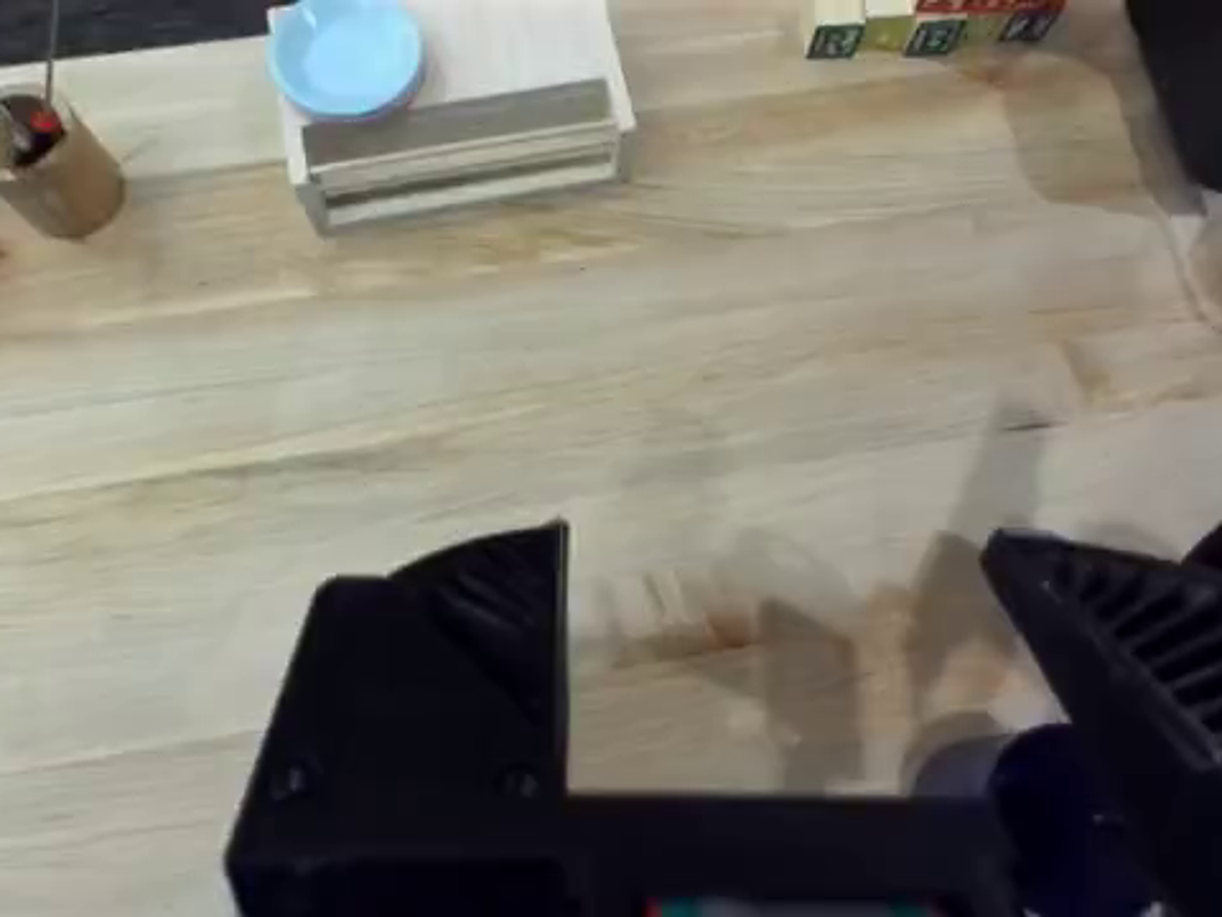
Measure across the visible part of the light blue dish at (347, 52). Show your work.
Actual span ≈ 8.1 cm
Edge pixels: (268, 61), (423, 61)
Span in pixels = 423 - 268 = 155 px
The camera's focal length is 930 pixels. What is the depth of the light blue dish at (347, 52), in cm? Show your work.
Distance from the camera = focal length * actual span / span in pixels = 930 * 8.1 / 155 = 48.6 cm
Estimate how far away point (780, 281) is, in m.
0.53
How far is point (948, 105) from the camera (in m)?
0.56
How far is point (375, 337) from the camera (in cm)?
51.7
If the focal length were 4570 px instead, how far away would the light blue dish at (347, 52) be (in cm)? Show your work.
Distance from the camera = focal length * actual span / span in pixels = 4570 * 8.1 / 155 = 238.8 cm
